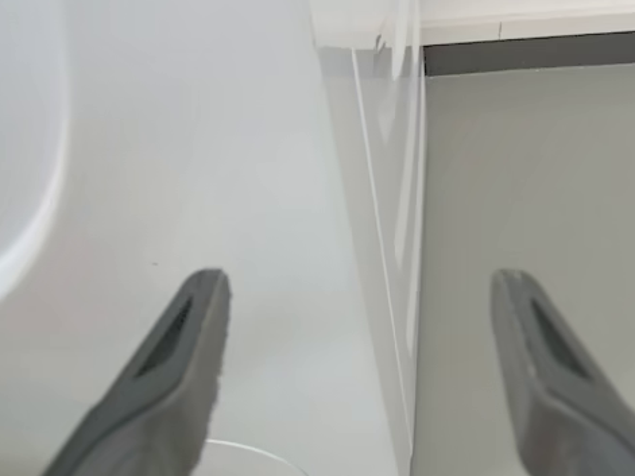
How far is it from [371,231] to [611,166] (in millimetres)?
504

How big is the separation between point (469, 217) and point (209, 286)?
23.74 inches

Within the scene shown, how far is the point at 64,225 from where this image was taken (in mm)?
265

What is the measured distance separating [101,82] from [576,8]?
0.714 m

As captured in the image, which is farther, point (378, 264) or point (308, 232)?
point (378, 264)

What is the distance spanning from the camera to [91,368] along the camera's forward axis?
0.347 metres

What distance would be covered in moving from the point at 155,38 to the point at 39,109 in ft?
0.227

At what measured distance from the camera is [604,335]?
551mm

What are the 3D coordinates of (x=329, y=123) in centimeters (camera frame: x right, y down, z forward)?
(0.4, -3.7, 21.3)

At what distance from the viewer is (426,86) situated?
0.854 meters

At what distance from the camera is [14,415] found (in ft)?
1.322

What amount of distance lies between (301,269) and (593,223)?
46.9 centimetres

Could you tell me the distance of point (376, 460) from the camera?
0.388m

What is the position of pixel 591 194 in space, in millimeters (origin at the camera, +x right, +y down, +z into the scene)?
(281, -45, 670)

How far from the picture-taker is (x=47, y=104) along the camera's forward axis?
0.235 metres

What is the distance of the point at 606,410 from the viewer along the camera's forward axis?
0.078 m

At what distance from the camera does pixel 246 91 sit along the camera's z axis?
20.7cm

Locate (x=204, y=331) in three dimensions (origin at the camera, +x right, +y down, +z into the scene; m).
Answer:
(-0.016, 0.013, 0.096)
